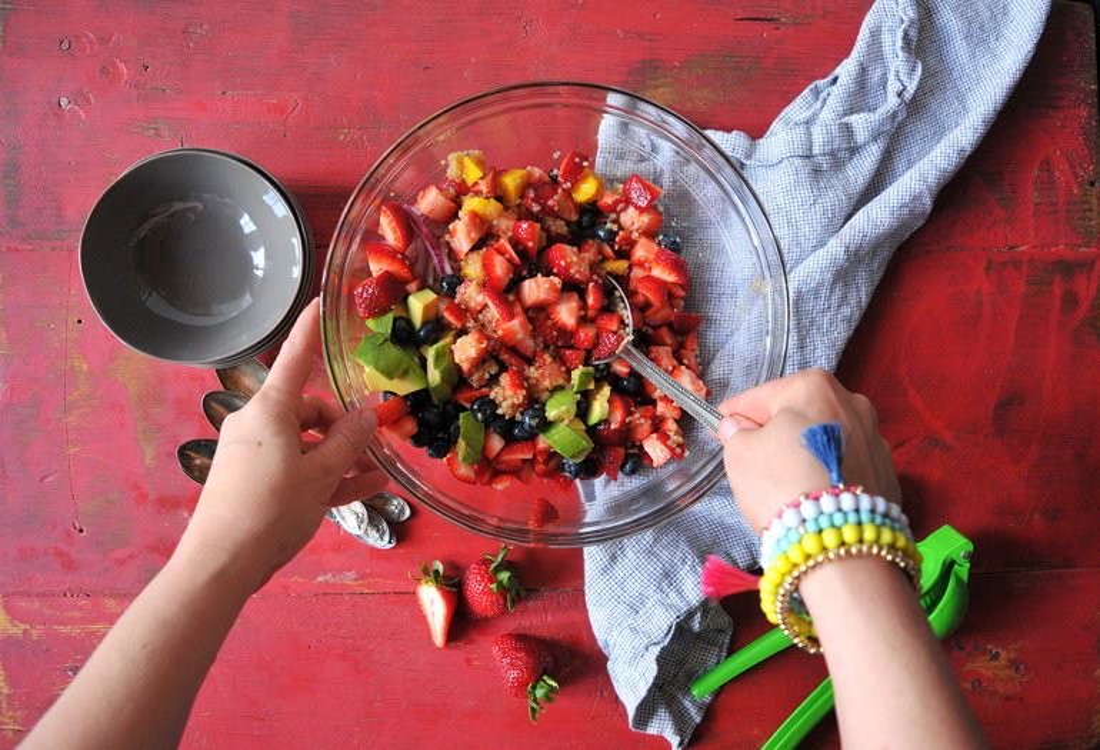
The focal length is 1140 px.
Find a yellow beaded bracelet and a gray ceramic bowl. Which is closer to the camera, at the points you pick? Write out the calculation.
Yellow beaded bracelet: pixel (800, 570), depth ≈ 50.9 cm
Gray ceramic bowl: pixel (197, 257), depth ≈ 69.4 cm
Compare the depths: 50.9 < 69.4
Answer: yellow beaded bracelet
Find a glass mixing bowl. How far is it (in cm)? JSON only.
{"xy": [690, 216], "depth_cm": 68.4}
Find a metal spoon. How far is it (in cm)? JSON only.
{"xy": [659, 373], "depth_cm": 63.1}
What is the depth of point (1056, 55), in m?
0.724
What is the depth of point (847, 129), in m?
0.693
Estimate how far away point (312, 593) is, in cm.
70.7
